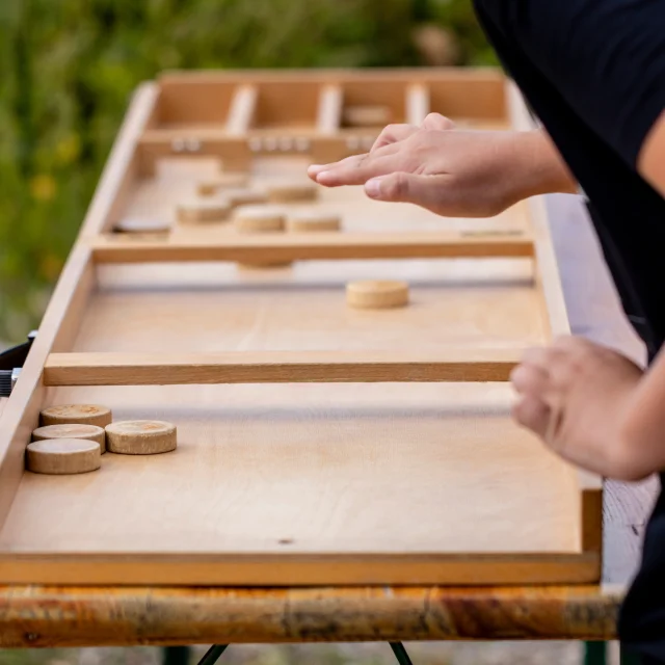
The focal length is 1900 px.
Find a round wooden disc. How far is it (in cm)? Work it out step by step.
Position in the image: (62, 456)
Opposite edges: (26, 457), (101, 455)
Apparent span = √((101 - 26)² + (457 - 455)²) = 75 px
Real span ≈ 5.2 cm
Depth = focal length · real span / apparent span = 1900 · 5.2 / 75 = 131.7 cm
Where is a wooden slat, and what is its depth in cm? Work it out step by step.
Position in the image: (272, 366)
Opposite edges: (44, 370), (513, 366)
Apparent span = √((513 - 44)² + (370 - 366)²) = 469 px
Real span ≈ 35.2 cm
Depth = focal length · real span / apparent span = 1900 · 35.2 / 469 = 142.6 cm
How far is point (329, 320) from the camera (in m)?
1.680
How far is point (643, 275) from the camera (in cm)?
109.2
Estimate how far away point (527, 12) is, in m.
1.062
